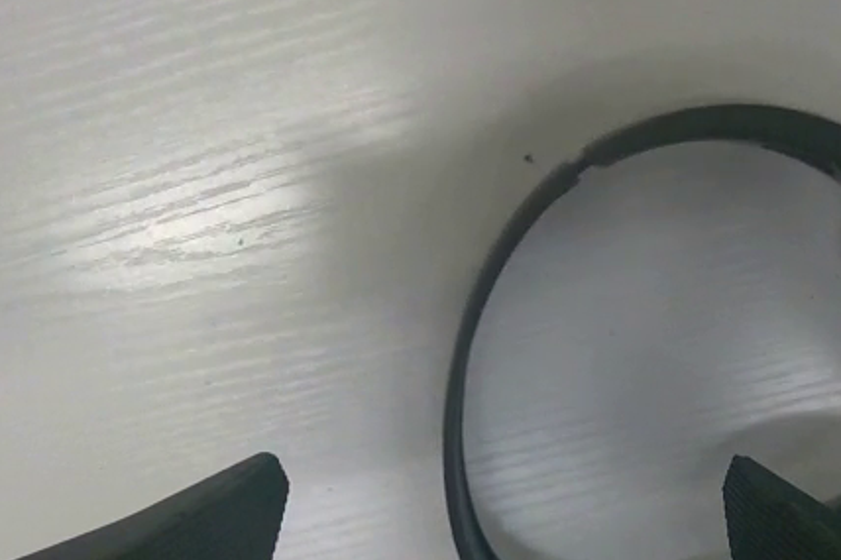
(1) Still short of the black headphones at pixel (454, 419) after the jaws advance 20 mm straight ahead?
(1) No (2) Yes
Solution: 2
(2) Left or right of the claw is the black headphones at pixel (454, 419)?
(1) left (2) right
Solution: 1
